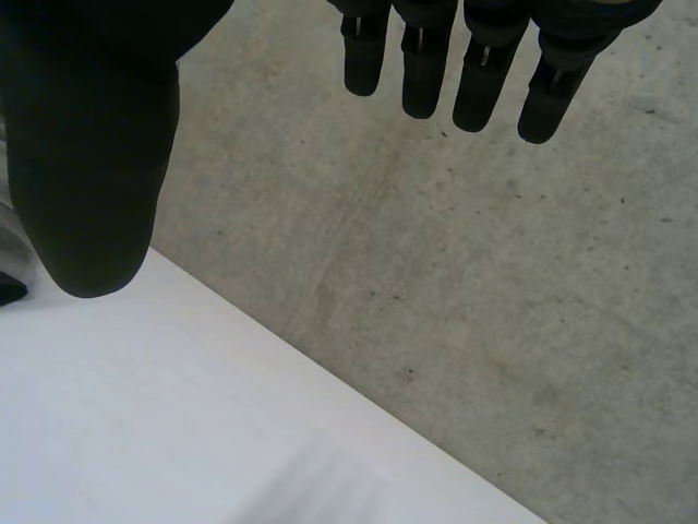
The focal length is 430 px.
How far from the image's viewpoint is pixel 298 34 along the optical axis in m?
0.74

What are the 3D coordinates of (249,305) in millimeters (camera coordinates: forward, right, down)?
(776, -173, 84)

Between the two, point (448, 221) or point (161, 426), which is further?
point (448, 221)

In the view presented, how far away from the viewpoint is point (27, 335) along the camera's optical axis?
17.02 inches

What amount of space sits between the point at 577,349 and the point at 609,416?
9.8 centimetres

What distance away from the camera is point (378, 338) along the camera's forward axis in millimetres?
696

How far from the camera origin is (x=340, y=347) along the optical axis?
2.356ft

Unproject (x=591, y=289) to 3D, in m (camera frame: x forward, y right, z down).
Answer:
(0.594, 0.343, 0.044)

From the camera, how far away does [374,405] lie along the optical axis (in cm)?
69.0

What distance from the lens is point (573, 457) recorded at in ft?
1.97

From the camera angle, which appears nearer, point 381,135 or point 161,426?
point 161,426

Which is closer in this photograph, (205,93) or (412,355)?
(412,355)

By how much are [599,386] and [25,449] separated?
65.2 cm

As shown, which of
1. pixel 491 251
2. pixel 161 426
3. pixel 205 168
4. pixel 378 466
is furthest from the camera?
pixel 205 168

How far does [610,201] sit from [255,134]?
57.6 cm

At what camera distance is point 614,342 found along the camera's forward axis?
0.58 m

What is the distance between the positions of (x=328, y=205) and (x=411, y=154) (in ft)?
0.52

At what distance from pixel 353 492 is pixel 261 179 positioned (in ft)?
1.73

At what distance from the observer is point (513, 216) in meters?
0.63

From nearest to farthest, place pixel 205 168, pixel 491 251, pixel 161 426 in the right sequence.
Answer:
pixel 161 426
pixel 491 251
pixel 205 168

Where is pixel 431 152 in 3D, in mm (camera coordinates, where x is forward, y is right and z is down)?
(669, 134, -165)

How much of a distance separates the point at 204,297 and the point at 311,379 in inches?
9.62

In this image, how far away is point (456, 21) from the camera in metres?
0.65
